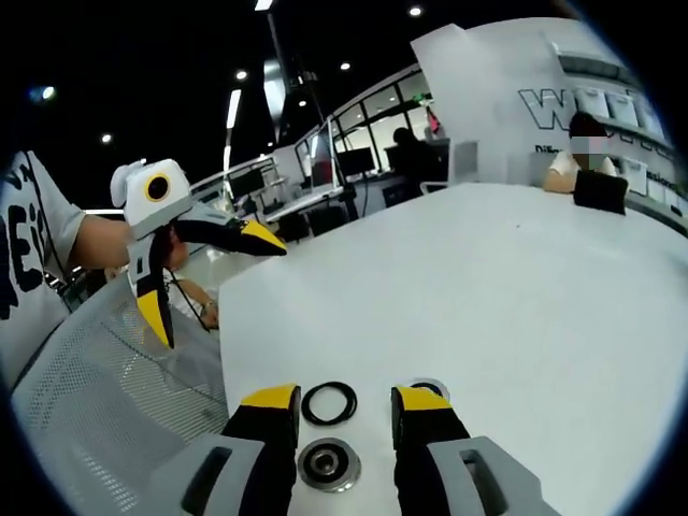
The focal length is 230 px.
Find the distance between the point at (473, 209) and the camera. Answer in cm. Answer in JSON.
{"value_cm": 56.4}
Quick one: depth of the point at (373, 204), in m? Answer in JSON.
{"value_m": 2.042}
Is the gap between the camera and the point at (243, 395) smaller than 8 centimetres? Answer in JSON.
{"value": false}
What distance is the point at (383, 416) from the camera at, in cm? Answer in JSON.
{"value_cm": 15.4}
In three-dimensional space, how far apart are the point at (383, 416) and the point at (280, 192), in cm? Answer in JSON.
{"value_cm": 451.2}
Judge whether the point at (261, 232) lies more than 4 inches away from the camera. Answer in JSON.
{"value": true}
